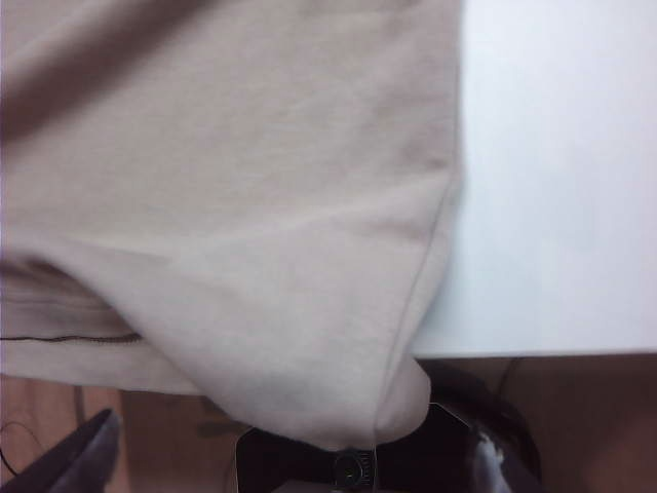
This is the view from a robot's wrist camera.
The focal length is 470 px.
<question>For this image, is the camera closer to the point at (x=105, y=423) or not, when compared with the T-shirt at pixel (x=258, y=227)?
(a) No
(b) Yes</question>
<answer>(b) Yes</answer>
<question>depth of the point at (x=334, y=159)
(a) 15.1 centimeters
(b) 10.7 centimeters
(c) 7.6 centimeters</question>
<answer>(a) 15.1 centimeters</answer>
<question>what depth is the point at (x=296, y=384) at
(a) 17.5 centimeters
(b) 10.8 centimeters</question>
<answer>(b) 10.8 centimeters</answer>
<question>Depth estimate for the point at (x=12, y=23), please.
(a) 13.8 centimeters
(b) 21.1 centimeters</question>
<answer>(b) 21.1 centimeters</answer>
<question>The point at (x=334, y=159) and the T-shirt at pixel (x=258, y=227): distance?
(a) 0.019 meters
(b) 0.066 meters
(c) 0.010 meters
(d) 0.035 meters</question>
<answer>(d) 0.035 meters</answer>
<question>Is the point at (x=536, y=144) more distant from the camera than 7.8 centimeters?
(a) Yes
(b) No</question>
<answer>(a) Yes</answer>
